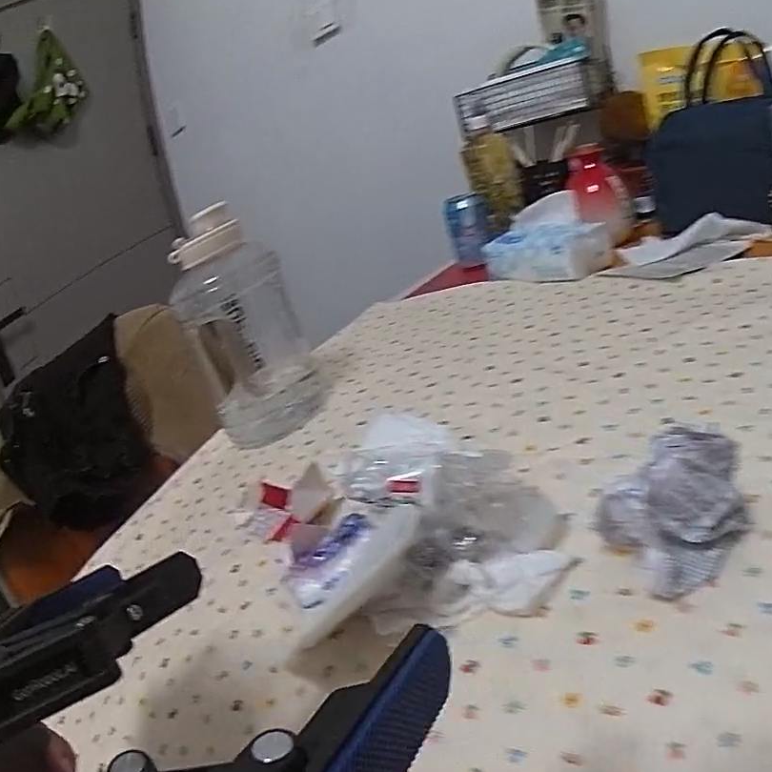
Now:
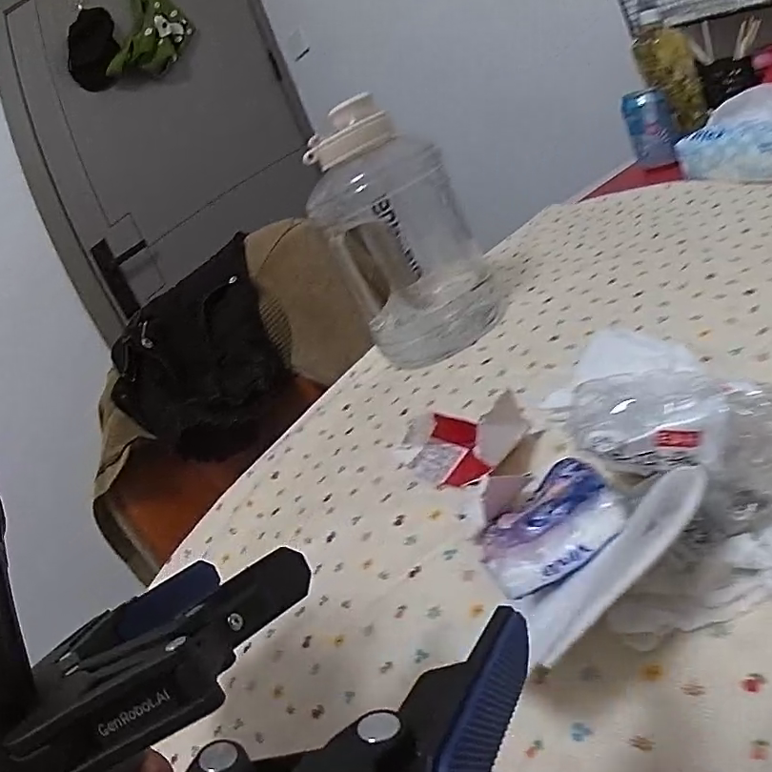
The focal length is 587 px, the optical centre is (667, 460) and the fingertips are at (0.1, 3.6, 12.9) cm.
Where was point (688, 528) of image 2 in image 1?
[413, 553]
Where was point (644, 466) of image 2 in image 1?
[384, 508]
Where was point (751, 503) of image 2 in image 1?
[468, 537]
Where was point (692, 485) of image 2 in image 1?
[409, 520]
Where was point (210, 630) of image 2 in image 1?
[111, 618]
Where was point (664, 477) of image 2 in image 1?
[391, 514]
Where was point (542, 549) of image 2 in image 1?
[323, 571]
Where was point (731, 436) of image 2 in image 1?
[444, 485]
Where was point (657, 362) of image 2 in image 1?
[418, 438]
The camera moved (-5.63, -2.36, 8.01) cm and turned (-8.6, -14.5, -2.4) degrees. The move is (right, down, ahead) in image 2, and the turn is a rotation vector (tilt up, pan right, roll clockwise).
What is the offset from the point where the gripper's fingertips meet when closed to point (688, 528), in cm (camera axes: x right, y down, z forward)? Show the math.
In image 1: (413, 553)
Lens distortion: too large to triangulate
Estimated depth ≈ 20.9 cm
Right of the camera = (x − centre x) × depth ÷ focal length = (688 − 667) × 20.9 ÷ 587 = 0.7 cm
Down from the camera = (y − centre y) × depth ÷ focal length = (528 − 460) × 20.9 ÷ 587 = 2.4 cm
From the fingertips = (right, down, depth) − fingertips = (0.7, 2.4, 20.9) − (0.1, 3.6, 12.9) = (0.6, -1.2, 8.0) cm
Between the fingers? no
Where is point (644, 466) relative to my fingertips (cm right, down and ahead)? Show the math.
In image 1: (384, 508)
Lens distortion: too large to triangulate
Estimated depth ≈ 19.2 cm
Right of the camera = (x − centre x) × depth ÷ focal length = (644 − 667) × 19.2 ÷ 587 = -0.8 cm
Down from the camera = (y − centre y) × depth ÷ focal length = (466 − 460) × 19.2 ÷ 587 = 0.2 cm
From the fingertips = (right, down, depth) − fingertips = (-0.8, 0.2, 19.2) − (0.1, 3.6, 12.9) = (-0.9, -3.4, 6.3) cm
Between the fingers? no
